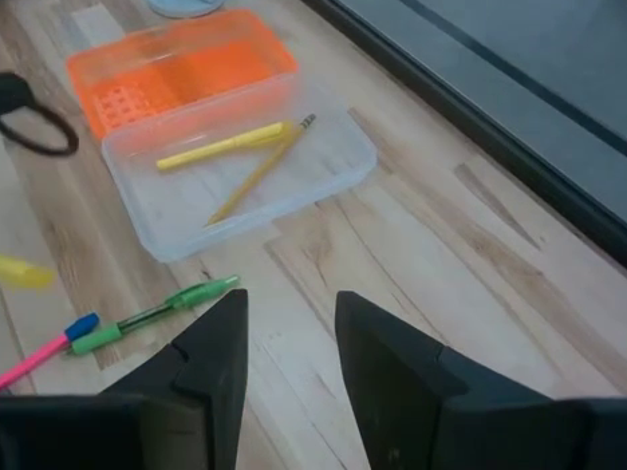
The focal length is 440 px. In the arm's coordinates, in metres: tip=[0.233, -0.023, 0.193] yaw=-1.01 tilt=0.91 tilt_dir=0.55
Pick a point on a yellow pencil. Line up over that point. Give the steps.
Yellow pencil: pixel (267, 166)
Spot straight below the gripper: (261, 429)
Error right in the picture: about 0.006 m
Error up in the picture: about 0.225 m
Picture right, in the arm's axes = (cos(yaw), sin(yaw)) = (cos(-1.01), sin(-1.01)) = (0.532, -0.847)
Picture up, in the arm's axes = (-sin(yaw), cos(yaw)) = (0.847, 0.532)
Move = error right * picture right + error up * picture up = 0.006 * (0.532, -0.847) + 0.225 * (0.847, 0.532) = (0.194, 0.115) m
New position = tip + move = (0.233, -0.023) + (0.194, 0.115) = (0.427, 0.092) m
Length of the move = sqrt(0.194^2 + 0.115^2) = 0.226 m
Already lined up (within 0.02 m)? 0.226 >= 0.02, so no
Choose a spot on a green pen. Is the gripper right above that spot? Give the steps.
Green pen: pixel (204, 291)
Spot straight below the gripper: (261, 429)
Error right in the picture: about -0.045 m
Error up in the picture: about 0.098 m
Picture right, in the arm's axes = (cos(yaw), sin(yaw)) = (cos(-1.01), sin(-1.01)) = (0.532, -0.847)
Picture up, in the arm's axes = (-sin(yaw), cos(yaw)) = (0.847, 0.532)
Move = error right * picture right + error up * picture up = -0.045 * (0.532, -0.847) + 0.098 * (0.847, 0.532) = (0.059, 0.090) m
New position = tip + move = (0.233, -0.023) + (0.059, 0.090) = (0.292, 0.067) m
Length of the move = sqrt(0.059^2 + 0.090^2) = 0.108 m
Lined up (within 0.02 m)? 0.108 >= 0.02, so no
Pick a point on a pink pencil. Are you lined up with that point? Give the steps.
Pink pencil: pixel (85, 324)
Spot straight below the gripper: (261, 429)
Error right in the picture: about -0.132 m
Error up in the picture: about 0.069 m
Picture right, in the arm's axes = (cos(yaw), sin(yaw)) = (cos(-1.01), sin(-1.01)) = (0.532, -0.847)
Picture up, in the arm's axes = (-sin(yaw), cos(yaw)) = (0.847, 0.532)
Move = error right * picture right + error up * picture up = -0.132 * (0.532, -0.847) + 0.069 * (0.847, 0.532) = (-0.012, 0.149) m
New position = tip + move = (0.233, -0.023) + (-0.012, 0.149) = (0.221, 0.126) m
Length of the move = sqrt((-0.012)^2 + 0.149^2) = 0.149 m
Lined up (within 0.02 m)? 0.149 >= 0.02, so no
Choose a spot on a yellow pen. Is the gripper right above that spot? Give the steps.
Yellow pen: pixel (267, 134)
Spot straight below the gripper: (261, 429)
Error right in the picture: about 0.006 m
Error up in the picture: about 0.260 m
Picture right, in the arm's axes = (cos(yaw), sin(yaw)) = (cos(-1.01), sin(-1.01)) = (0.532, -0.847)
Picture up, in the arm's axes = (-sin(yaw), cos(yaw)) = (0.847, 0.532)
Move = error right * picture right + error up * picture up = 0.006 * (0.532, -0.847) + 0.260 * (0.847, 0.532) = (0.223, 0.133) m
New position = tip + move = (0.233, -0.023) + (0.223, 0.133) = (0.456, 0.110) m
Length of the move = sqrt(0.223^2 + 0.133^2) = 0.260 m
Lined up (within 0.02 m)? 0.260 >= 0.02, so no
